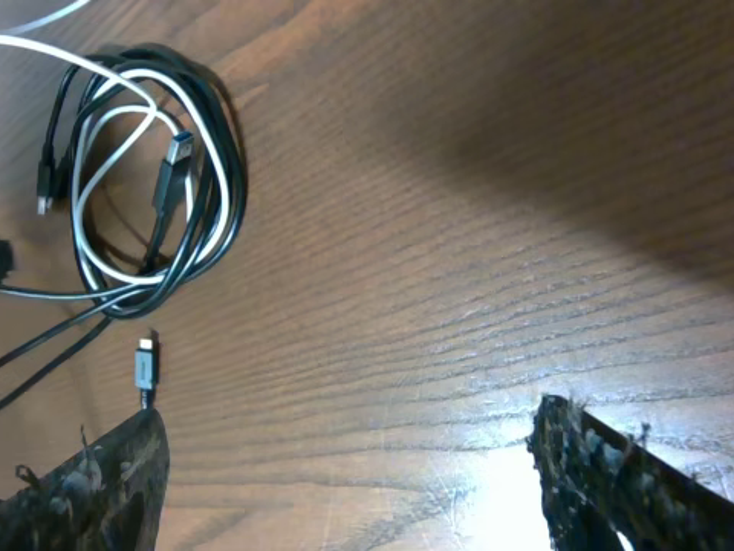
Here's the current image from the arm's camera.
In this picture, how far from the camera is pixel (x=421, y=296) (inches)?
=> That's 7.4 inches.
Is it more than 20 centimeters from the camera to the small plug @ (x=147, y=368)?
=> yes
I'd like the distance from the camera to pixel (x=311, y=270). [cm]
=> That's 21.0 centimeters.
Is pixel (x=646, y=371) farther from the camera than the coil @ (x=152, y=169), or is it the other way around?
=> The coil @ (x=152, y=169) sits farther back.
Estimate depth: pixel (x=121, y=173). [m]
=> The depth is 0.263 meters.
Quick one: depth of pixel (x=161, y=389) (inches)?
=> Pixel (x=161, y=389) sits about 10.3 inches away.
